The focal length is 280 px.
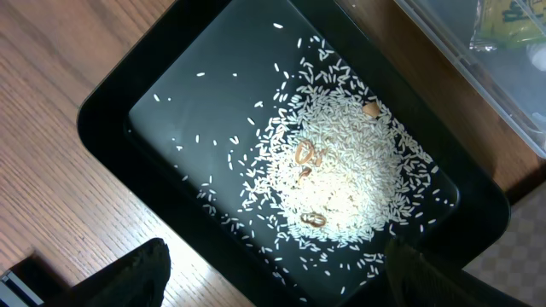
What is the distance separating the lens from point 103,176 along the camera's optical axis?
0.766ft

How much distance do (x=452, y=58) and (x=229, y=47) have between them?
17.1 centimetres

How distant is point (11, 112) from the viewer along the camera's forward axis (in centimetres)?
22.6

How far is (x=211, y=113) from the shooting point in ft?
0.729

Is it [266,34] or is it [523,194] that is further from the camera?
[523,194]

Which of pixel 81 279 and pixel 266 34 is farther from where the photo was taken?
pixel 81 279

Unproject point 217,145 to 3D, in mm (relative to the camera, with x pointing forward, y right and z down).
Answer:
(226, -47, -7)

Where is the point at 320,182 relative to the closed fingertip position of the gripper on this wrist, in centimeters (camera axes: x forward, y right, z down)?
(13.3, 3.8, -1.1)

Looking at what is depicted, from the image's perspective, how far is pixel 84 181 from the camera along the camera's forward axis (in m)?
0.234

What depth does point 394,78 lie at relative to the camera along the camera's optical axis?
0.623 ft

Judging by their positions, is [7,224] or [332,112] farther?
[7,224]

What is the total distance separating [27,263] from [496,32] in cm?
42.6

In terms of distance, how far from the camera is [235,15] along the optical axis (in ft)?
0.690

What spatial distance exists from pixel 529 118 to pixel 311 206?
18.6 cm

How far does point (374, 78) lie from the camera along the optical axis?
209 mm

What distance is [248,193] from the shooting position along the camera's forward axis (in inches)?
9.14

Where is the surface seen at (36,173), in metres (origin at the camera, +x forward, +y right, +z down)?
(0.234, -0.204, 0.017)

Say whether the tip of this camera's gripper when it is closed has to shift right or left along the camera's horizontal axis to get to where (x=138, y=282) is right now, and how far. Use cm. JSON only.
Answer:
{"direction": "left", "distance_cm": 3.7}

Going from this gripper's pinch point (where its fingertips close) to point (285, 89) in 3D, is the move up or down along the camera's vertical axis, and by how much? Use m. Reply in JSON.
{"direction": "up", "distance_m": 0.084}

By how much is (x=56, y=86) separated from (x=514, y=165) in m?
0.383

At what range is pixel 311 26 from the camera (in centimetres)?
21.0

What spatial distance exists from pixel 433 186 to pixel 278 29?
0.180 m

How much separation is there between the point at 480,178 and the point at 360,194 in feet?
0.280

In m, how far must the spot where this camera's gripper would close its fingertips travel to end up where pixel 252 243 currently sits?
0.152

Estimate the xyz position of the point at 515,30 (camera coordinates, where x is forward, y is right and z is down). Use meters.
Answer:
(0.195, 0.171, -0.088)
